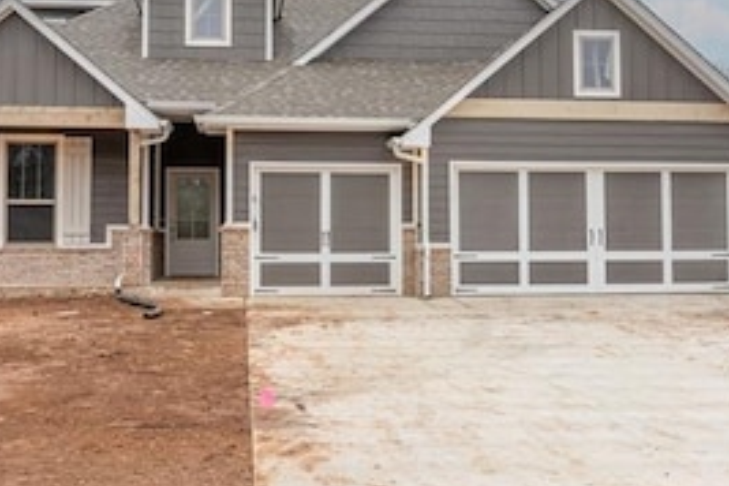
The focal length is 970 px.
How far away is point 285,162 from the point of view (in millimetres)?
16345

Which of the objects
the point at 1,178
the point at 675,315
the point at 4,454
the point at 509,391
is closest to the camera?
the point at 4,454

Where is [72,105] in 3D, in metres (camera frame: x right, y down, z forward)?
(-5.01, -2.38, 16.56)

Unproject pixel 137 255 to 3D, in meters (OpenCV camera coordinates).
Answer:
(-3.88, 0.20, 16.64)

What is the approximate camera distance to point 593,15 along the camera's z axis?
1623 cm

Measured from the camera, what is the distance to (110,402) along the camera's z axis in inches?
336

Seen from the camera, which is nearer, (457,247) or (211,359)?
(211,359)

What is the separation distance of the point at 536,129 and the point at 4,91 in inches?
356

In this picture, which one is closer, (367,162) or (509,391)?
(509,391)

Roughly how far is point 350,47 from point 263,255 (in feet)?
15.9

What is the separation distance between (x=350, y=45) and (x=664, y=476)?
44.1ft

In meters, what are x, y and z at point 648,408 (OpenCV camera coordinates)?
(2.53, 1.46, 8.66)

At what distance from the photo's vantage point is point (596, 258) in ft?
54.1

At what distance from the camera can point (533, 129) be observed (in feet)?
53.0

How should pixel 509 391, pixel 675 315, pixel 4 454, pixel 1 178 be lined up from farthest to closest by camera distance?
pixel 1 178, pixel 675 315, pixel 509 391, pixel 4 454

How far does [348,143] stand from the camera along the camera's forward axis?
16492 millimetres

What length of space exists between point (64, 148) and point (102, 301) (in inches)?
145

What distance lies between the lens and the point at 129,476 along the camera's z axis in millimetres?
6308

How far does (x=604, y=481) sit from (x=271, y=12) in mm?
14965

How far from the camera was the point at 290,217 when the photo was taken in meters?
16.5

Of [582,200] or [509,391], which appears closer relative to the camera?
[509,391]

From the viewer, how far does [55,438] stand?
732 cm

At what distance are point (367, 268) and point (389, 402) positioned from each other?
8091mm
